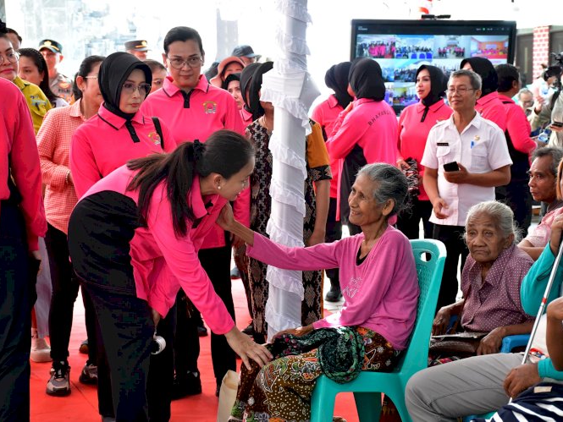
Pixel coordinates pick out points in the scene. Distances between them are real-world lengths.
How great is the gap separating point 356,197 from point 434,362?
0.63 metres

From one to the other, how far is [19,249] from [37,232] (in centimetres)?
14

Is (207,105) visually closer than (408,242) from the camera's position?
No

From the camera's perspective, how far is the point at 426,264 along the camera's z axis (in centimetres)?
267

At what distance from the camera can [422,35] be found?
645 cm

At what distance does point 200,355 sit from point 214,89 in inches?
60.0

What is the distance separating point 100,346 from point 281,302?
73 centimetres

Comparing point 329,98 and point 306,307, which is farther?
point 329,98

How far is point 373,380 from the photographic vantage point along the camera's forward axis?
2531 mm

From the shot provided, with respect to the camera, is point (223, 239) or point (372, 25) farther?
point (372, 25)

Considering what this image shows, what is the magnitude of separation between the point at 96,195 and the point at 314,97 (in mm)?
950

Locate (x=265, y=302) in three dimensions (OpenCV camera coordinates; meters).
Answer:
(-0.07, 0.42, 3.53)

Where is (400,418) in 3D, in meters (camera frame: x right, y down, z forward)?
(0.41, 0.72, 2.68)

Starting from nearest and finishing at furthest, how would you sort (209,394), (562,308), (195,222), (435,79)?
(562,308), (195,222), (209,394), (435,79)

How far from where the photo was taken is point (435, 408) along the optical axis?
2.39 metres

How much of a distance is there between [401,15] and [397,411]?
278 inches

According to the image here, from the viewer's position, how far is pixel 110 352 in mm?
2475

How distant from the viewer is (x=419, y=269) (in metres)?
2.71

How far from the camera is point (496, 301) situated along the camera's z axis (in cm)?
276

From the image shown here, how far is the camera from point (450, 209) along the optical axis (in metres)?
3.98

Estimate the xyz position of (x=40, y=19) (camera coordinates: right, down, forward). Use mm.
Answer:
(-2541, -2024, 8036)

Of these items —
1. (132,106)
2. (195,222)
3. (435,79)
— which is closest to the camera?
(195,222)

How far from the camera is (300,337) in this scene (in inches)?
103
